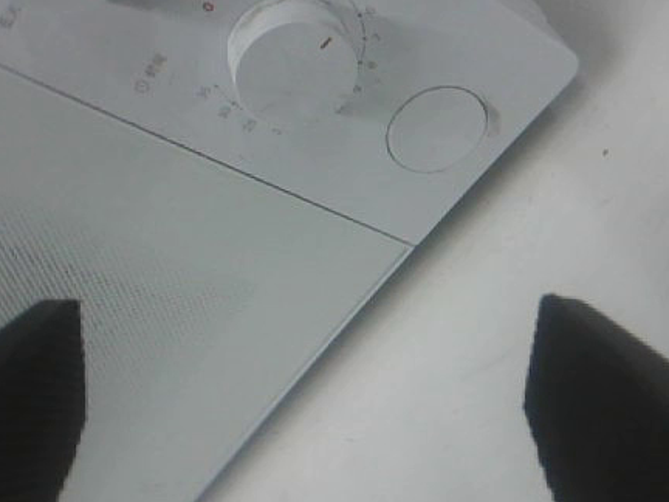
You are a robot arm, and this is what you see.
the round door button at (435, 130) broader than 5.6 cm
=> no
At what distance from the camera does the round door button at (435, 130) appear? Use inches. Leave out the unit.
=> 10.4
